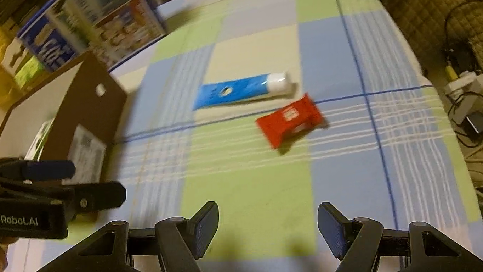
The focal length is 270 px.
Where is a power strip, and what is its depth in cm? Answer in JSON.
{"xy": [474, 85], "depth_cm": 45.7}
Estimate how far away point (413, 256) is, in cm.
6.4
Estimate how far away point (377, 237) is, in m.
0.080
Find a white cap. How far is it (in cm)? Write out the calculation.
Pixel: (278, 83)
Edges: (266, 84), (291, 82)
Span in the image = √((291 - 266)² + (84 - 82)²) = 25 px
Actual span ≈ 3.0 cm
Distance = focal length · actual span / span in the image = 270 · 3.0 / 25 = 32.4 cm
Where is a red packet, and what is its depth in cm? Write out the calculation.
Pixel: (291, 124)
Edges: (264, 135), (317, 108)
Span in the image = √((317 - 264)² + (135 - 108)²) = 59 px
Actual span ≈ 6.6 cm
Distance = focal length · actual span / span in the image = 270 · 6.6 / 59 = 30.2 cm
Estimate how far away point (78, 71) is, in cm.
31.1
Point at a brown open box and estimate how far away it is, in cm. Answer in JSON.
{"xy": [88, 111], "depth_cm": 32.8}
